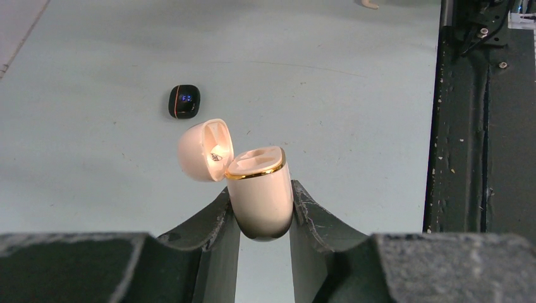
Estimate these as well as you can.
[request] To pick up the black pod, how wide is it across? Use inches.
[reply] roughly 1.7 inches
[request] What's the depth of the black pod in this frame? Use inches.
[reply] roughly 15.6 inches
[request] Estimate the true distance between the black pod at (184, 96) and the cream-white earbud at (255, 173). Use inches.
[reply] roughly 13.3 inches
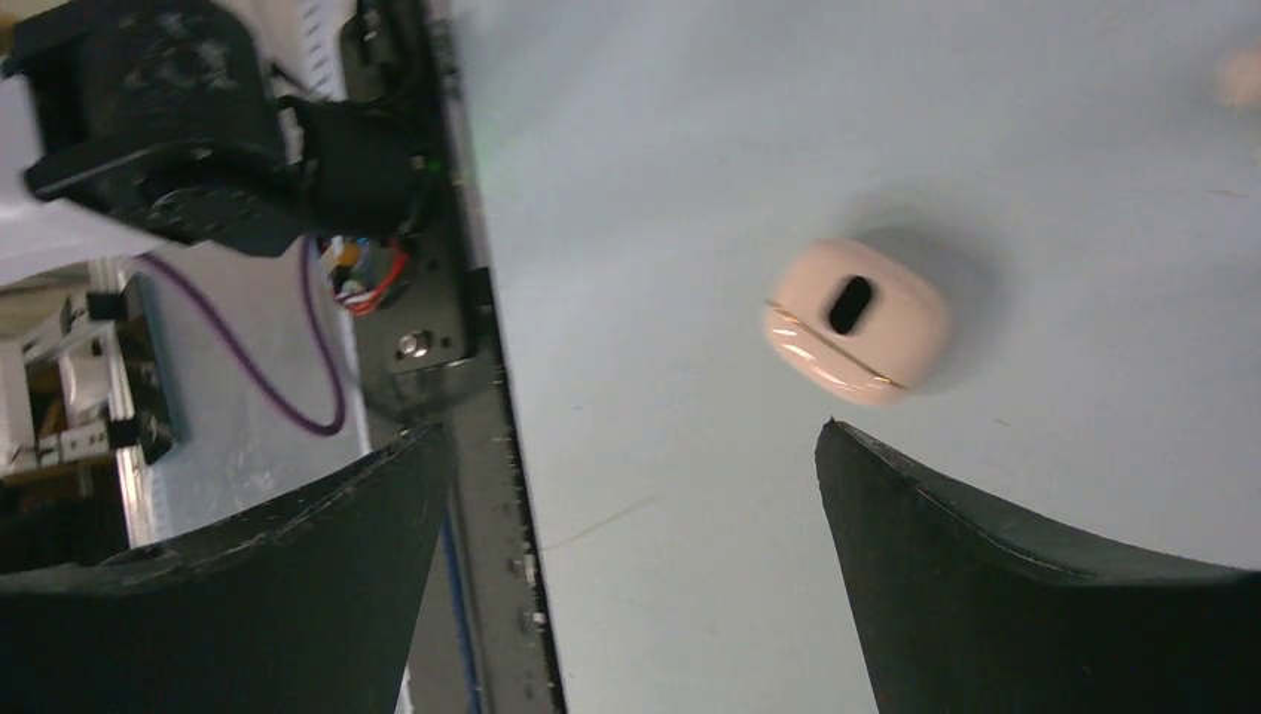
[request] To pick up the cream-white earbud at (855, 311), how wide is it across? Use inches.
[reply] roughly 2.1 inches
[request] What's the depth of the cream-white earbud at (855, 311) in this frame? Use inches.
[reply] roughly 7.6 inches
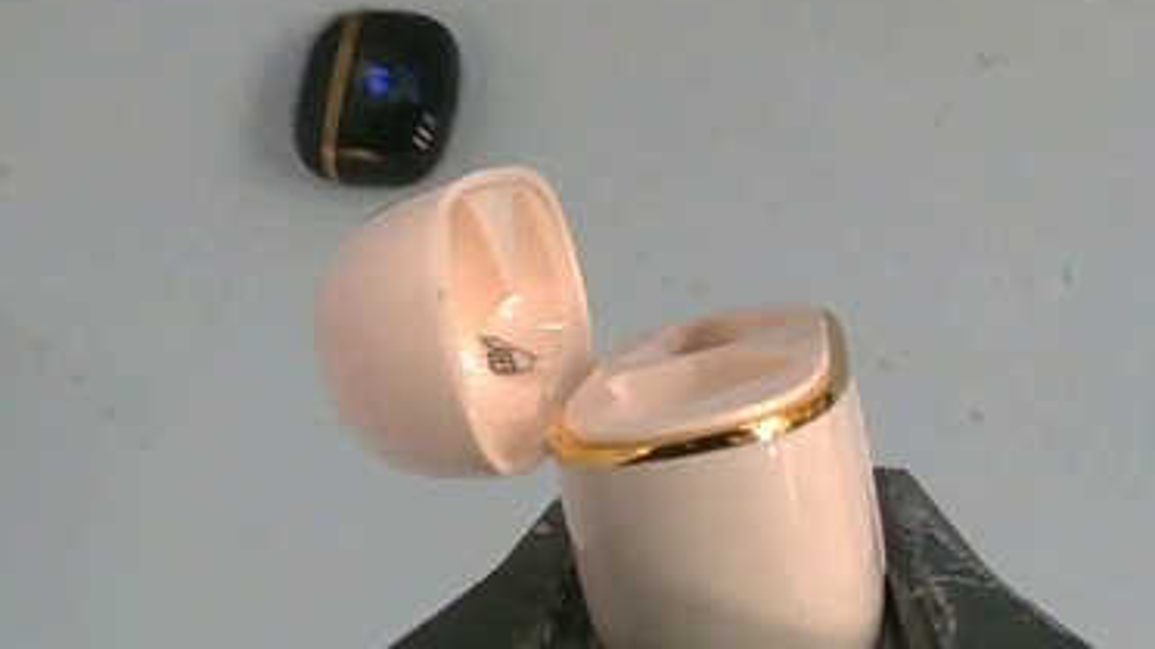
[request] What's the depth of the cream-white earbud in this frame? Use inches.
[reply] roughly 3.5 inches
